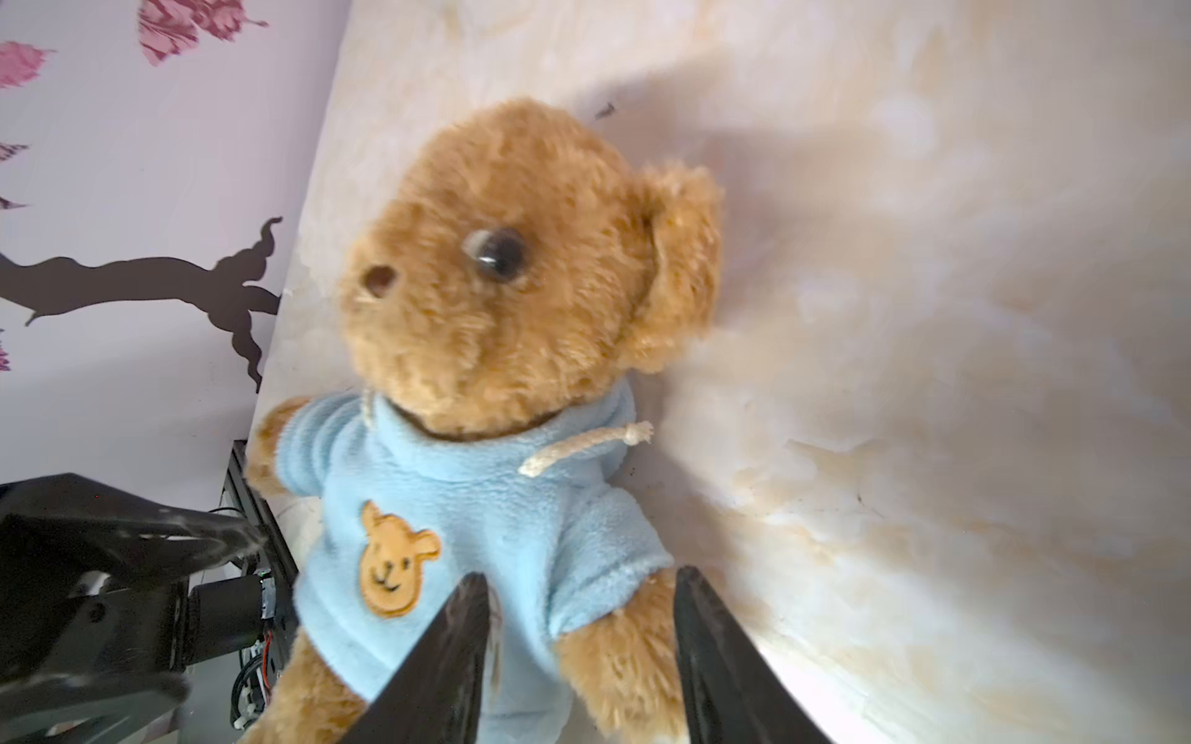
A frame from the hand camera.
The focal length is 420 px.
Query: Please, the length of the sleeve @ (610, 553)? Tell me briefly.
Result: 4.2 centimeters.
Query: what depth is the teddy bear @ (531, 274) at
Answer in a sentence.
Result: I'd estimate 12.9 centimeters.
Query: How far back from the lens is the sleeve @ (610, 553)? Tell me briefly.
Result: 14.0 centimeters, roughly.
